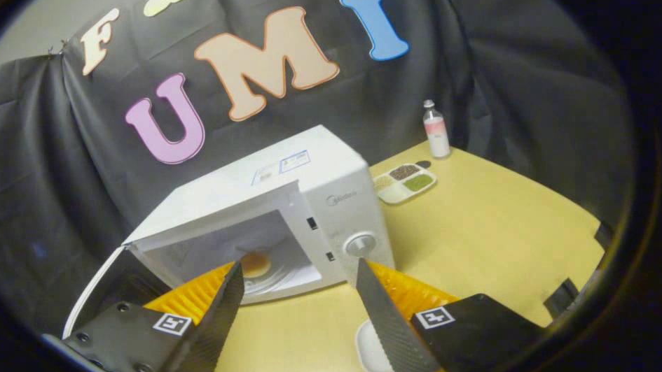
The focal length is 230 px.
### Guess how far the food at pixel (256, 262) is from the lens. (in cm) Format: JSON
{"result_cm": 43.5}

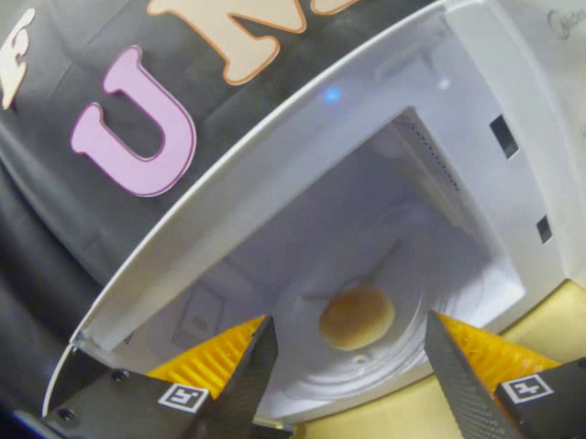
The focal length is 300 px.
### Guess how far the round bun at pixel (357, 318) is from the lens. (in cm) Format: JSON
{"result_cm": 27.4}

